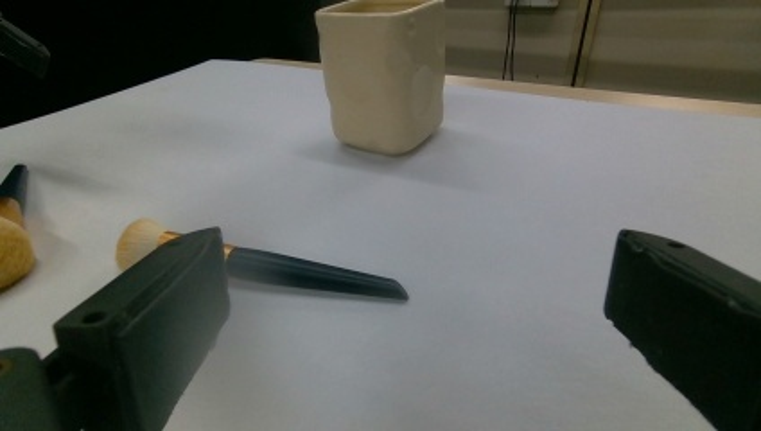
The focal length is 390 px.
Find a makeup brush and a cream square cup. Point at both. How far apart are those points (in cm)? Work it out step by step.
Makeup brush: pixel (255, 264), depth ≈ 20.9 cm
Cream square cup: pixel (381, 36), depth ≈ 26.3 cm
Offset in the image plane ≈ 16.2 cm
Depth offset = 26.3 − 20.9 = 5.4 cm
Straight-line distance = √(offset in the image plane² + depth offset²) = √(16.2² + 5.4²) = 17.1 cm
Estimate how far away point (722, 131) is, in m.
0.308
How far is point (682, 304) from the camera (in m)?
0.067
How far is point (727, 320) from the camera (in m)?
0.059
